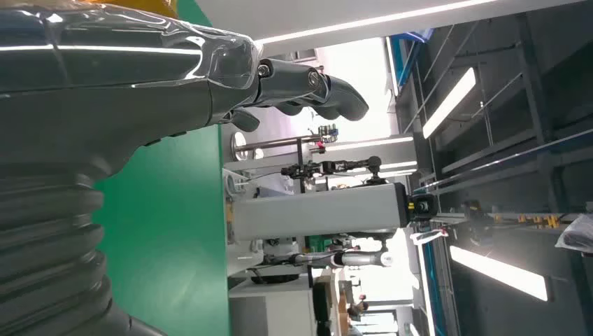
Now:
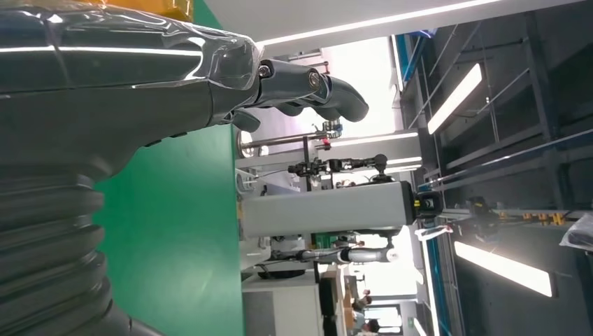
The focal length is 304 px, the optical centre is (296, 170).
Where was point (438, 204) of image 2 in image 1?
[433, 206]
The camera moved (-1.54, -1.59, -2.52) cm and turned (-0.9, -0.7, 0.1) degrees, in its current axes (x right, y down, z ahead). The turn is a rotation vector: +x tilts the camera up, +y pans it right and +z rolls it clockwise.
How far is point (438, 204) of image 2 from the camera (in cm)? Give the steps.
Match in image 1: (433, 206)
Lens distortion: small
With the camera's turn undone = (433, 206) rotated by (0.9, 0.7, -0.1) degrees = (437, 201)
Shift in y = 201 - 204 = -3 px, too small to triangulate
Depth by eye ~ 189.5 cm
